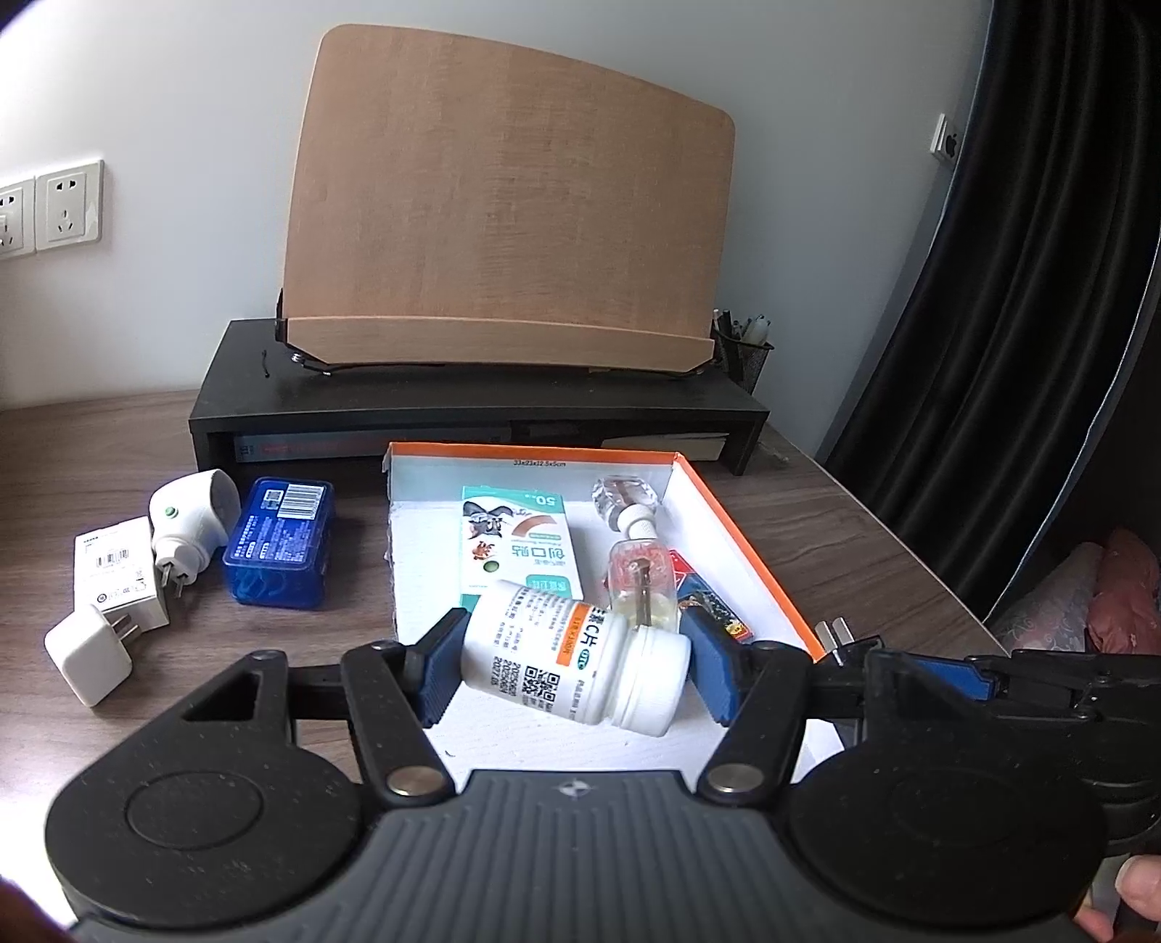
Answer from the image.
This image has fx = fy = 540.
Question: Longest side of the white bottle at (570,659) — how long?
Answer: 0.055 meters

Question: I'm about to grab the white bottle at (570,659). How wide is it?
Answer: 0.029 meters

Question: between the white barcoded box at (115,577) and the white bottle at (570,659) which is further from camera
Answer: The white barcoded box

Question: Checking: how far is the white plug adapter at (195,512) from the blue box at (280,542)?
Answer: 0.060 meters

